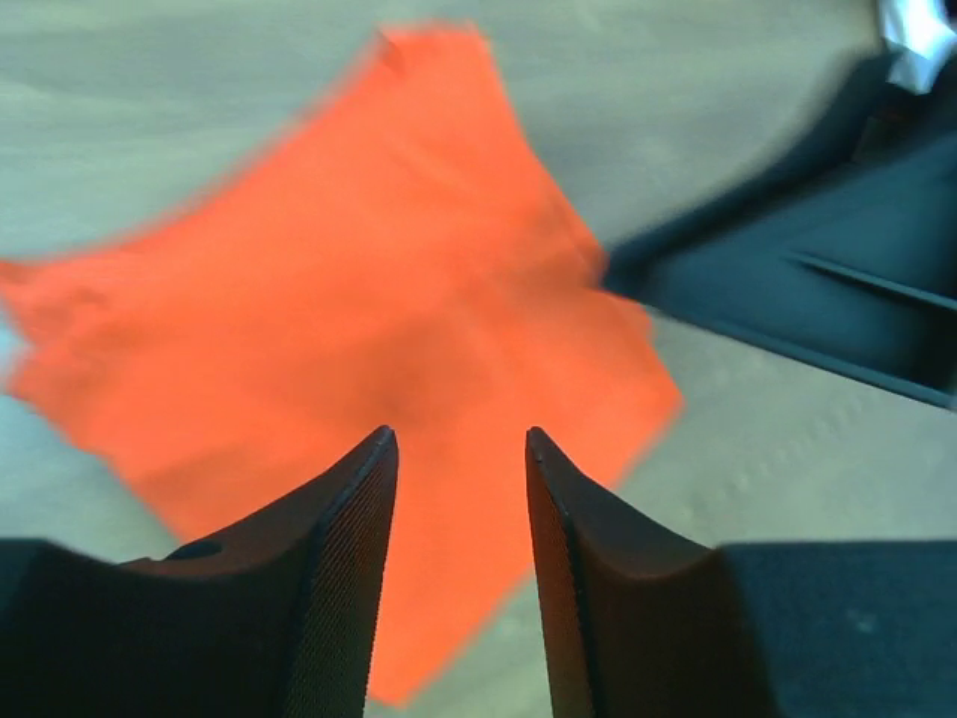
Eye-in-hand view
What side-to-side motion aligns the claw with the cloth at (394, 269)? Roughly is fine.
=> left by 3 cm
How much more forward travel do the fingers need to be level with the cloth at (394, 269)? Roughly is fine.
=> 12 cm
